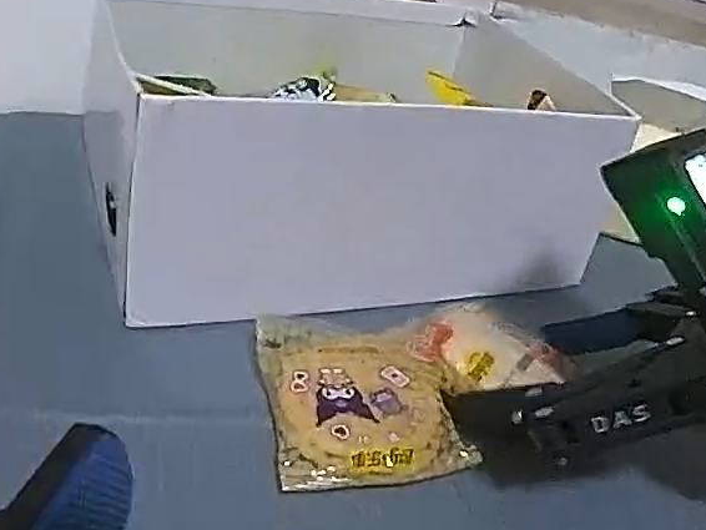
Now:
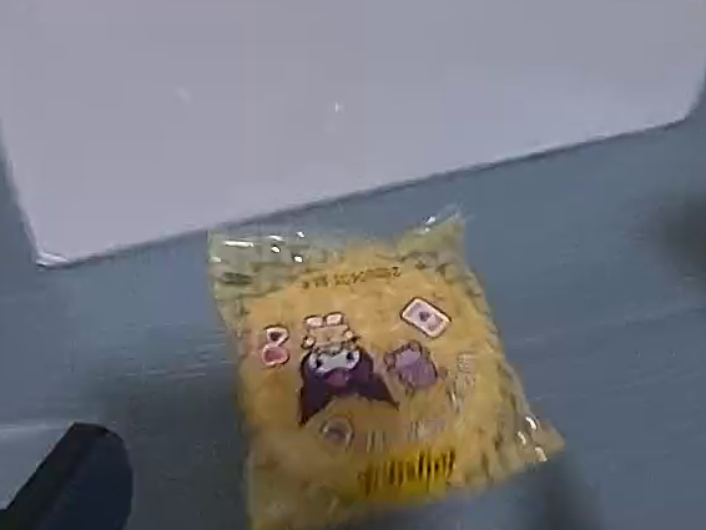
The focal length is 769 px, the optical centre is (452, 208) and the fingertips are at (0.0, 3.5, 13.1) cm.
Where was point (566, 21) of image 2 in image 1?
[496, 205]
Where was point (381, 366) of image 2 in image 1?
[367, 399]
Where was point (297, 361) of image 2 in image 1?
[314, 391]
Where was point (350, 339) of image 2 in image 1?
[348, 382]
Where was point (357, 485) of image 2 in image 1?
[351, 463]
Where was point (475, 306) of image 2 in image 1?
[427, 375]
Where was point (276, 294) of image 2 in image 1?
[300, 354]
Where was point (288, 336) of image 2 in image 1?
[309, 376]
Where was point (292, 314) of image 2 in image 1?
[311, 365]
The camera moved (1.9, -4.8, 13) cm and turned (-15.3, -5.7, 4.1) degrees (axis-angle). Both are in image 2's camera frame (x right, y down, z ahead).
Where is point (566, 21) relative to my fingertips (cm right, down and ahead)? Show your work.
Match in image 1: (496, 205)
Lens distortion: too large to triangulate
Depth by eye ≈ 26.4 cm
Right of the camera ≈ 4.1 cm
Down from the camera ≈ -6.6 cm
From the fingertips = (right, down, depth) - fingertips = (4.1, -6.6, 26.4) - (0.0, 3.5, 13.1) = (4.1, -10.1, 13.3) cm
Would the fingertips close on that exact spot? no
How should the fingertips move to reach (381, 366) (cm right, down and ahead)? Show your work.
Match in image 1: (367, 399)
Lens distortion: small
Without the rotation = (367, 399) rotated by (15.3, 5.7, -4.1) degrees = (452, 192)
Parallax in y = 192 - 366 = -174 px
Pixels from centre = 192 - 208 = -16 px
Depth = (focal length · move down - pixels from centre · move ahead) / parallax = (769 · (-4.8) - (-16) · 13) / (-174) = (-3691.2 - (-208)) / (-174) = -3483.2 / (-174) = 20.0 cm
Right of the camera = (x - centre x) · depth / focal length = (381 - 452) · 20.0 / 769 = -1.8 cm
Down from the camera = (y - centre y) · depth / focal length = (366 - 208) · 20.0 / 769 = 4.1 cm
From the fingertips = (right, down, depth) - fingertips = (-1.8, 4.1, 20.0) - (0.0, 3.5, 13.1) = (-1.8, 0.6, 6.9) cm
Would the fingertips close on that exact spot? no
